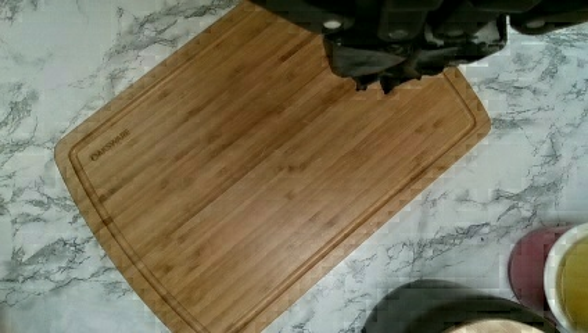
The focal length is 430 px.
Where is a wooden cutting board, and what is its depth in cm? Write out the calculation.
Location: (264, 172)
Edge pixels: (181, 48), (354, 247)
Size in the image = sqrt((354 - 181)^2 + (247 - 48)^2) = 264 px
Actual size ≈ 29.4 cm
Depth = focal length * actual size / size in the image = 430 * 29.4 / 264 = 47.9 cm
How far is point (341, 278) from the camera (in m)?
0.457
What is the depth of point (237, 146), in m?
0.468
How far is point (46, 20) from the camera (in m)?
0.504
